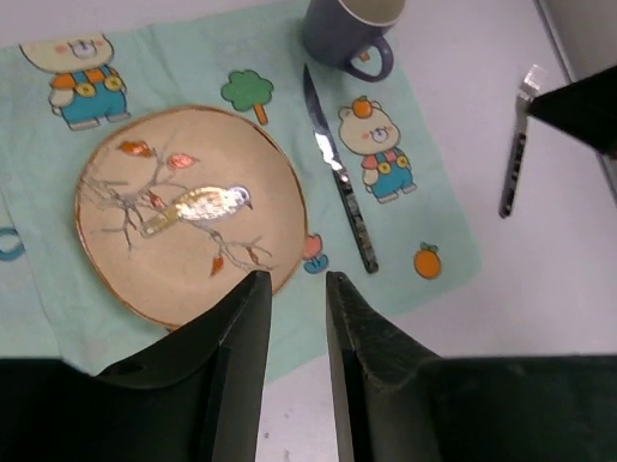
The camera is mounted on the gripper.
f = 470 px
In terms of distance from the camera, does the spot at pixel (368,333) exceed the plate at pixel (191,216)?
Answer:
No.
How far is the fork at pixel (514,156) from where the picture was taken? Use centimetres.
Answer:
59 centimetres.
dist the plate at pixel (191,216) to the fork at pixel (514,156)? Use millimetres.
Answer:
409 millimetres.
